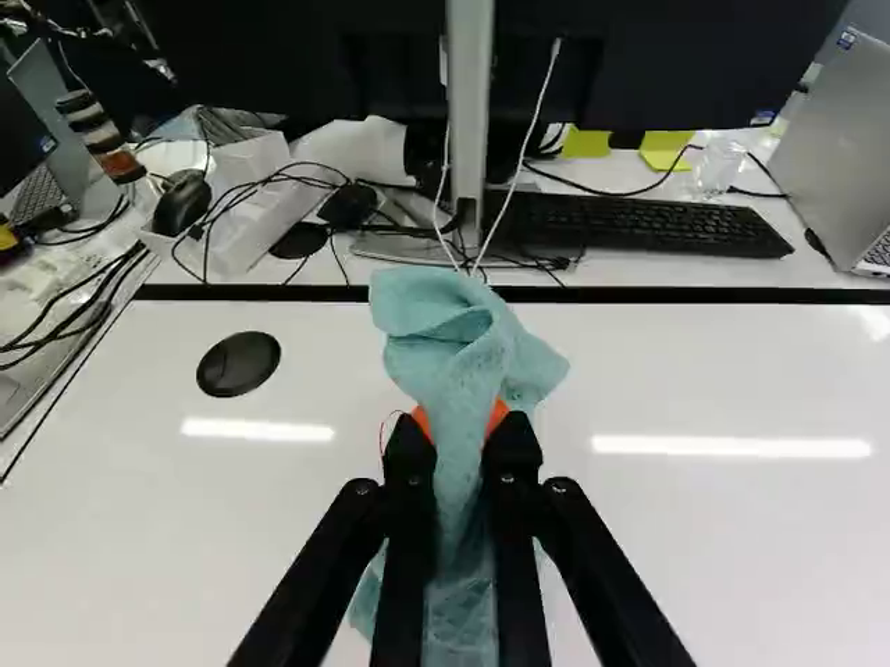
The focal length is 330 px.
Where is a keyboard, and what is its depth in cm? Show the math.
Position in the image: (640, 227)
Edge pixels: (500, 220), (774, 229)
Span in pixels = √((774 - 500)² + (229 - 220)²) = 274 px
True span ≈ 40.9 cm
Depth = focal length · true span / span in pixels = 330 · 40.9 / 274 = 49.3 cm
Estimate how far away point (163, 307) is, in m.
0.422
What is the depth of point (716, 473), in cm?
30.6
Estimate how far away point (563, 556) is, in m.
0.114
